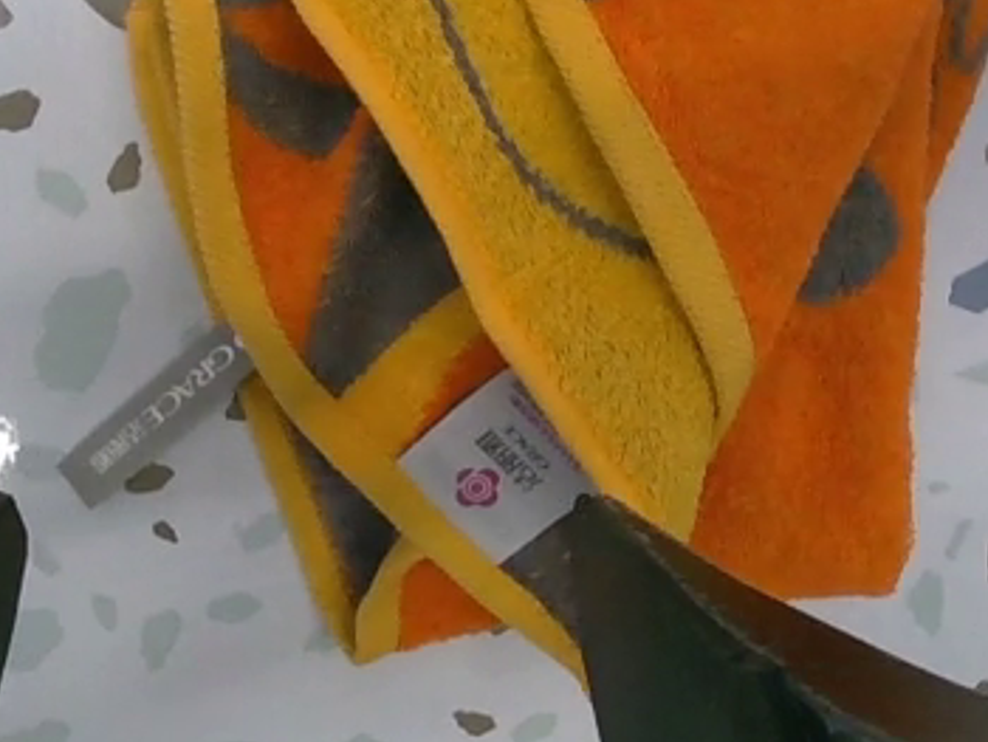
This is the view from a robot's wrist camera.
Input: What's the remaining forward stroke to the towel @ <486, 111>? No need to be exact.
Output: 7 centimeters in the pointing direction.
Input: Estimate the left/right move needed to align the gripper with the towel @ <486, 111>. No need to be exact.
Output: Probably 3 centimeters to the right.
